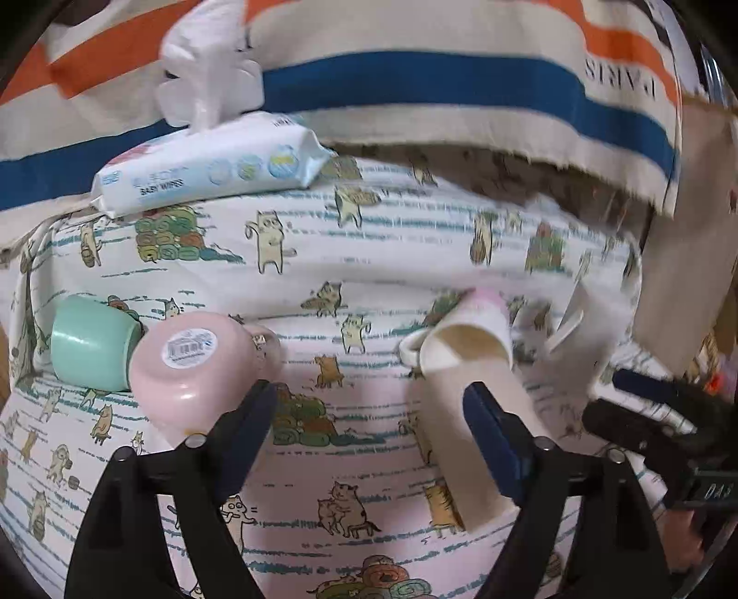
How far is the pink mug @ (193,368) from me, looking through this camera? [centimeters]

12.3 cm, roughly.

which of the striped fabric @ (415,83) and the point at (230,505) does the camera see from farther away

The striped fabric @ (415,83) is further away.

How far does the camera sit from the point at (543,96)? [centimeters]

That's 17.3 cm.

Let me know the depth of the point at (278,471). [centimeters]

I'd say 16.7 cm.

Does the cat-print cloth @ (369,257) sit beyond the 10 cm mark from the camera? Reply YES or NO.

YES.

